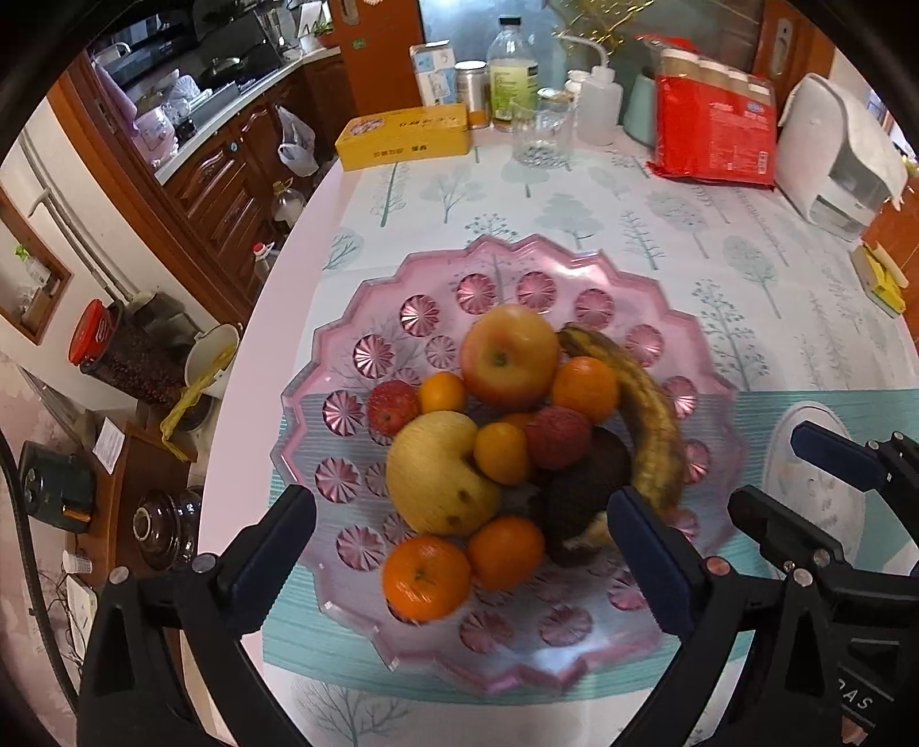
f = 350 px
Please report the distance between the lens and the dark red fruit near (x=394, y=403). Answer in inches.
around 8.0 inches
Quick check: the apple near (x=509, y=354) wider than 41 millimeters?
yes
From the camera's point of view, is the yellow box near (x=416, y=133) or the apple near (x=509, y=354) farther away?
the yellow box
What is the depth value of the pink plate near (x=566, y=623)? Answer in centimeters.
around 15.1 centimeters
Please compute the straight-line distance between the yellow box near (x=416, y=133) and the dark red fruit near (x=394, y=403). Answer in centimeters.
around 38.2 centimeters
